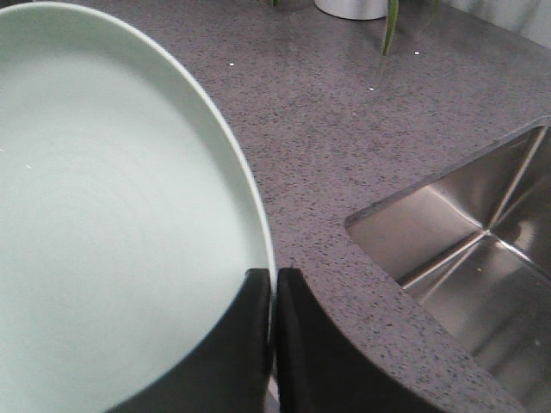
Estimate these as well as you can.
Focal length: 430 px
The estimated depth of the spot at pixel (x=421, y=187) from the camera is 42.6 cm.
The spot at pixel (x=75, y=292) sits 15.8 cm from the camera.
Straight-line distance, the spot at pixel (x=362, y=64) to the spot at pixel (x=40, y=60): 50.0 cm.
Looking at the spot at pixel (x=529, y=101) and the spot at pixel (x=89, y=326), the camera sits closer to the spot at pixel (x=89, y=326).
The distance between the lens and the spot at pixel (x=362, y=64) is 59.5 cm.
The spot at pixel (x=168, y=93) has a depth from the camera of 14.6 cm.
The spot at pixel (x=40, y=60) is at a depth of 15.8 cm.
